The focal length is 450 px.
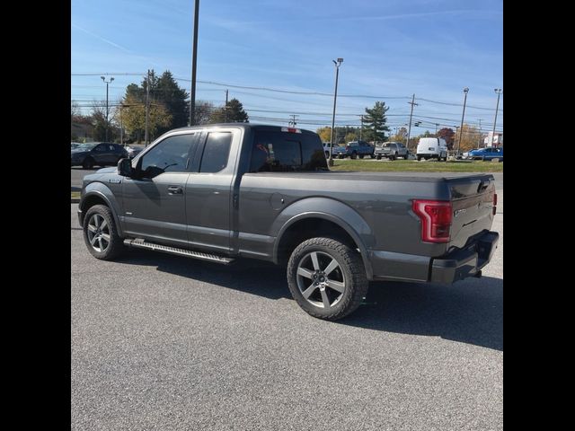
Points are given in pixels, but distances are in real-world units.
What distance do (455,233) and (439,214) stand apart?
1.14ft

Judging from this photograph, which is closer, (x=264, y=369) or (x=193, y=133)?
(x=264, y=369)

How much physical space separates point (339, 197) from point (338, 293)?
3.02 feet

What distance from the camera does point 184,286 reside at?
520 cm

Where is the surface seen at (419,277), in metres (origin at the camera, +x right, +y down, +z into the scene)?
(1.10, 0.51, 3.76)

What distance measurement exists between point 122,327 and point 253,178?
192 centimetres

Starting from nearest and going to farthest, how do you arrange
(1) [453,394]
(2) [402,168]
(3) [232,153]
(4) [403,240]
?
1. (1) [453,394]
2. (4) [403,240]
3. (3) [232,153]
4. (2) [402,168]

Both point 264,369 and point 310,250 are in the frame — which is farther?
point 310,250

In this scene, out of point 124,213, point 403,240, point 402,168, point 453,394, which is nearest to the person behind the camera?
point 453,394

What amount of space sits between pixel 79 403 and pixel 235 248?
239 centimetres

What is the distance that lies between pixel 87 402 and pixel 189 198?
2789 mm

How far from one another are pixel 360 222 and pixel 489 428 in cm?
190

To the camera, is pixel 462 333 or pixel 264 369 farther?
pixel 462 333

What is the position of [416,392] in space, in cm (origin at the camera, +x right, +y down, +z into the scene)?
(84, 116, 295)

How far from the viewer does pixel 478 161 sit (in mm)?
55250

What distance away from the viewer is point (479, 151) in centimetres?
5688

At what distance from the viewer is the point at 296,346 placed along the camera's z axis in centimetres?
365

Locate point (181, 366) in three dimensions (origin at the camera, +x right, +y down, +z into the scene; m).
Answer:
(-0.77, 1.09, 3.25)

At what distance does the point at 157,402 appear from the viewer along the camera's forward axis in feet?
9.09

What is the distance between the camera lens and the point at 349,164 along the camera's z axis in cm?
3719

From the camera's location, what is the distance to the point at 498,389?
303cm

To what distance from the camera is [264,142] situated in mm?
5188

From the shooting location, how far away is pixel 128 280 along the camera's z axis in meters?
5.38
